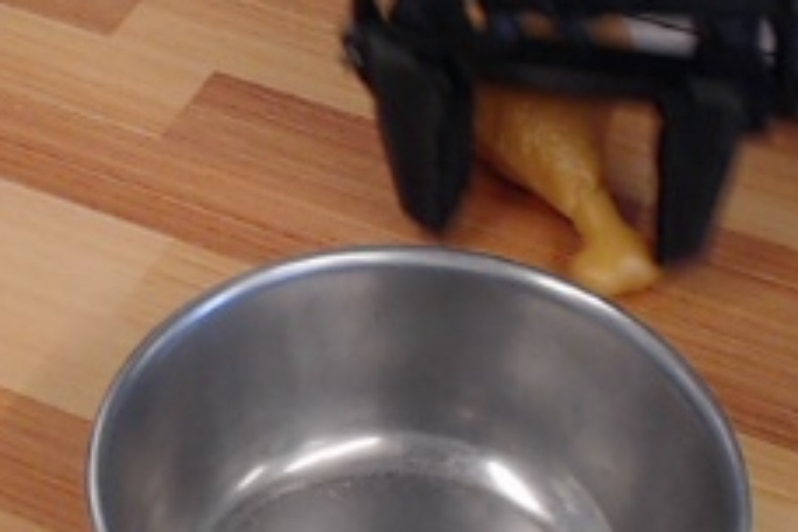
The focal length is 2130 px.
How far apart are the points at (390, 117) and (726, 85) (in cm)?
7.4
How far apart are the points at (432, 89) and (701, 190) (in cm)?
6.2
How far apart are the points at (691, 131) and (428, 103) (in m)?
0.06
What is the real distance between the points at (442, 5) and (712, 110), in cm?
6.7
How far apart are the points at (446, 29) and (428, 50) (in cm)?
0.9
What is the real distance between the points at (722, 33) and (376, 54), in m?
0.07
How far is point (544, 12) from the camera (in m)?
0.44
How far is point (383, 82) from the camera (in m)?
0.47
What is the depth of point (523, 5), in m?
0.45
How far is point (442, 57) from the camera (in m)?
0.47
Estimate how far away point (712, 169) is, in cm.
45.3
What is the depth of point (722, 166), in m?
0.45
